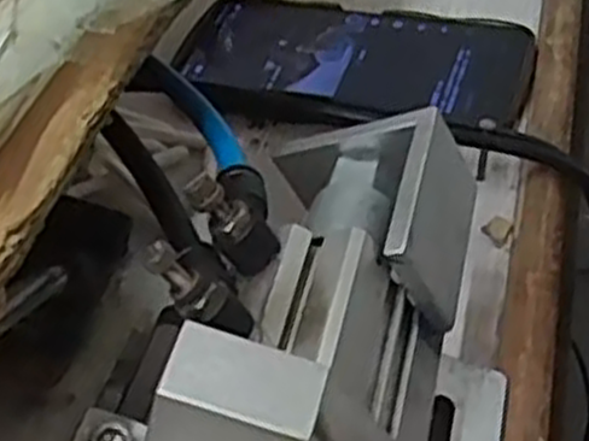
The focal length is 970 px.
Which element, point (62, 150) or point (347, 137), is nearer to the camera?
point (62, 150)

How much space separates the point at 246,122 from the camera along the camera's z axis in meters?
0.45

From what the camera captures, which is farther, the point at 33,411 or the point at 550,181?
the point at 550,181

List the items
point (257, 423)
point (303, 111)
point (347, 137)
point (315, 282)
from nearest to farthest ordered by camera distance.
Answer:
point (257, 423), point (315, 282), point (347, 137), point (303, 111)

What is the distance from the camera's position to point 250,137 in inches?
17.61

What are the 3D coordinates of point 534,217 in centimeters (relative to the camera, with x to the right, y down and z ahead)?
(9.5, -0.1, 37.8)

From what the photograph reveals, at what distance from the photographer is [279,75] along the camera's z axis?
1.505ft

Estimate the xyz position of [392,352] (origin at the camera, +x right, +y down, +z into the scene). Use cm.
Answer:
(2.7, 3.6, 26.1)

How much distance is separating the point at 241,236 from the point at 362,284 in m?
0.03

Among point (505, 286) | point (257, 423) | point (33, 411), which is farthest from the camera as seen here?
point (505, 286)

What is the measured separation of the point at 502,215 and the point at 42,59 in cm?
21.3

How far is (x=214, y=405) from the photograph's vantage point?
0.710 feet

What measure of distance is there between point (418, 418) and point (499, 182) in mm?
171

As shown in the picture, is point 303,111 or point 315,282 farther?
point 303,111

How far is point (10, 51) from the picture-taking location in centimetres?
23.6

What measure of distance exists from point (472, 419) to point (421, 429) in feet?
0.18

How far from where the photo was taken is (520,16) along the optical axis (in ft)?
1.55

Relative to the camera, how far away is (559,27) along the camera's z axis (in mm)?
464

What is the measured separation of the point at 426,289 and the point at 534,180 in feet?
0.47

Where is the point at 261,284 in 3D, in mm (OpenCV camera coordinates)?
(-9, 17, 254)

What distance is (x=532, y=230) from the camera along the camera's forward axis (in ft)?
1.22

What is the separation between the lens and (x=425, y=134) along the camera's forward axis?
289 mm
